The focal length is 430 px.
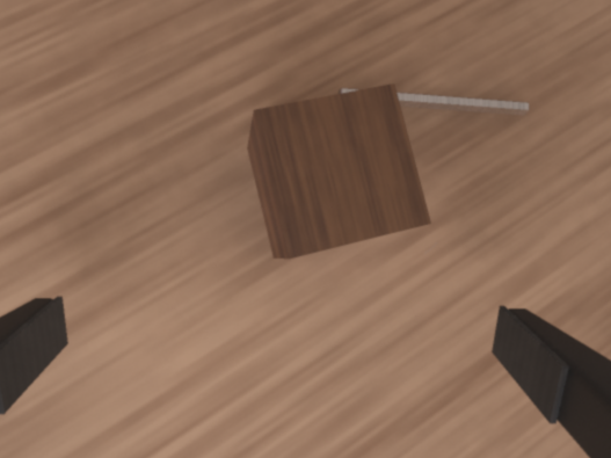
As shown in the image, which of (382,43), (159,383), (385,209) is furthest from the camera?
(382,43)

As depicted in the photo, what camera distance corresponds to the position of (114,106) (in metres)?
0.132

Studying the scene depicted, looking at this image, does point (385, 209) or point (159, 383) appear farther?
point (159, 383)

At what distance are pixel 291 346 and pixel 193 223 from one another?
1.97 inches

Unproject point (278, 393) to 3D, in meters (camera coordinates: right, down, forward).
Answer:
(-0.009, 0.052, 0.135)

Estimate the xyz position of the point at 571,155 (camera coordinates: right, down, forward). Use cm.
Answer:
(9.8, -2.7, 16.0)

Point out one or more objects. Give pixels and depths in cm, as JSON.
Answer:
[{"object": "cube", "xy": [335, 171], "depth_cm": 10.5}]

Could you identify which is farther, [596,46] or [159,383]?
[596,46]

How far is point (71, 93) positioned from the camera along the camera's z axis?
13.0 centimetres

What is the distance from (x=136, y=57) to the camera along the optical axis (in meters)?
0.134

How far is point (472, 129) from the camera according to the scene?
0.153 metres

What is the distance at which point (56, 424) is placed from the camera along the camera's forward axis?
0.123m

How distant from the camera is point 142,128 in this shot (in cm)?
13.3

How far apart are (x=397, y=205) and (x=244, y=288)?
5.7cm

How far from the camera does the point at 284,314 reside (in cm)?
13.7

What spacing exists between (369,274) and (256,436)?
6.2 centimetres

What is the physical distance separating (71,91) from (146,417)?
0.103 meters

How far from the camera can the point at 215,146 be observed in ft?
0.448
